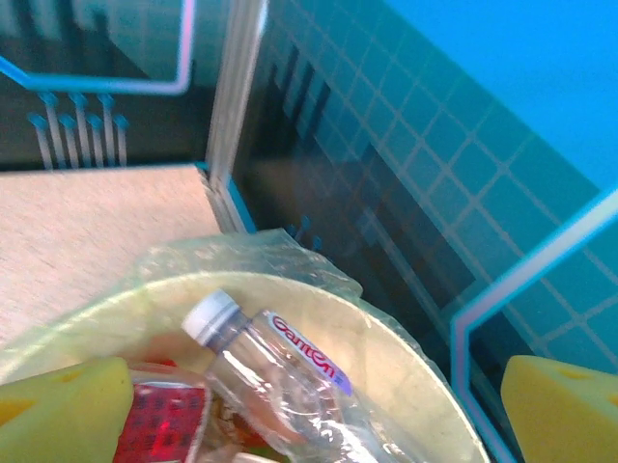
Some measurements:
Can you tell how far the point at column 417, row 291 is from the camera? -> 357 millimeters
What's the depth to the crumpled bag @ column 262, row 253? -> 233 millimeters
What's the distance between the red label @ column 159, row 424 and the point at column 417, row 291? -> 250 millimeters
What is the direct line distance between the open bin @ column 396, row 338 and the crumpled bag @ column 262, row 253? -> 98 millimeters
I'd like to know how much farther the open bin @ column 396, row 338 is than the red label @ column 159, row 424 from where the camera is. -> 50 millimeters
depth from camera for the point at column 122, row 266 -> 533 millimeters
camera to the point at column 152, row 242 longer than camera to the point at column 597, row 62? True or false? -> true
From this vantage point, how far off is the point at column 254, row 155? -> 635 millimeters
